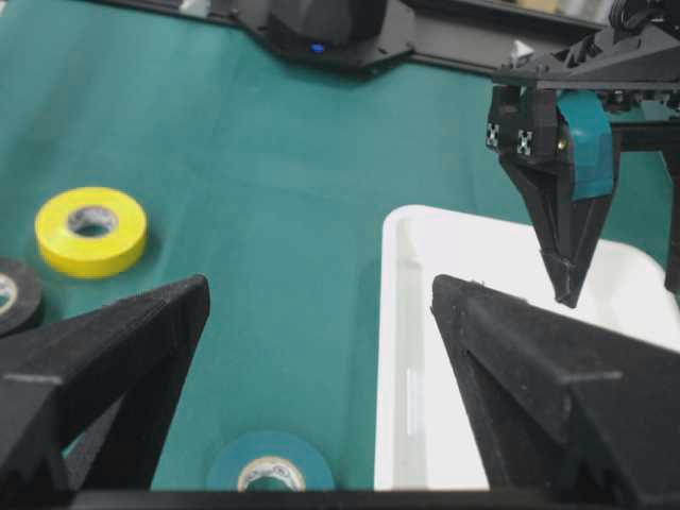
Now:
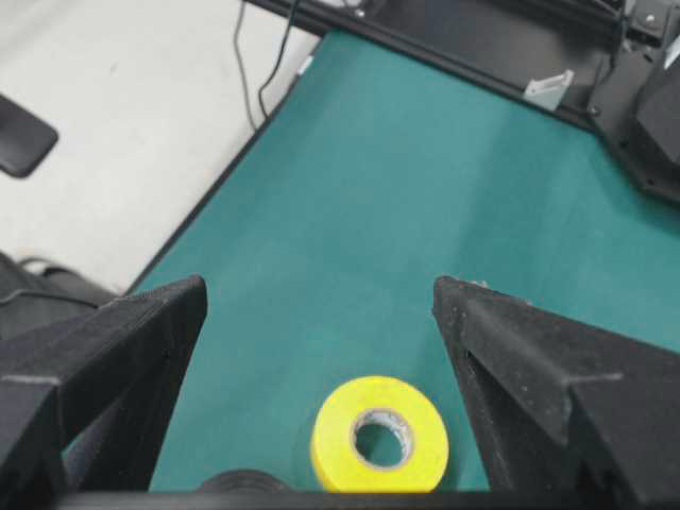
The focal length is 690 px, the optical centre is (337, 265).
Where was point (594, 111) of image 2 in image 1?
[236, 10]
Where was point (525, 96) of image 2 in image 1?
[180, 11]
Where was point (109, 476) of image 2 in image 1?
on the gripper
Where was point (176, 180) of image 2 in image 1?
out of view
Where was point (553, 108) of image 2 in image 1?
[204, 16]
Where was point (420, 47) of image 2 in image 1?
out of view
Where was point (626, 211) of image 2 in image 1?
[272, 73]
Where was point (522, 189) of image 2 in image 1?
[189, 70]
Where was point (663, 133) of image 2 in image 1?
[285, 14]
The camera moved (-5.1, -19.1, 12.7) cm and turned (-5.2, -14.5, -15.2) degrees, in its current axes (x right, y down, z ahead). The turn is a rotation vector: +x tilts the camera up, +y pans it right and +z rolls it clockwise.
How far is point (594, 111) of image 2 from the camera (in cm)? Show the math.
Match in image 1: (236, 10)
Lens distortion: small
Without the rotation = (236, 10) rotated by (5.2, 14.5, 15.2) degrees = (492, -61)
Shift in y = -61 - 111 = -172 px
Pixels from centre = -61 - 265 = -326 px
Depth = (focal length × move down - pixels from centre × move ahead) / shift = (690 × (-19.1) - (-326) × 12.7) / (-172) = (-13179 - (-4140.2)) / (-172) = -9038.8 / (-172) = 52.6 cm
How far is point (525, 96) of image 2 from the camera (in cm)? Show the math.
Match in image 1: (180, 11)
Lens distortion: small
Without the rotation = (180, 11) rotated by (5.2, 14.5, 15.2) degrees = (435, -69)
Shift in y = -69 - 96 = -165 px
Pixels from centre = -69 - 265 = -334 px
Depth = (focal length × move down - pixels from centre × move ahead) / shift = (690 × (-19.1) - (-334) × 12.7) / (-165) = (-13179 - (-4241.8)) / (-165) = -8937.2 / (-165) = 54.2 cm
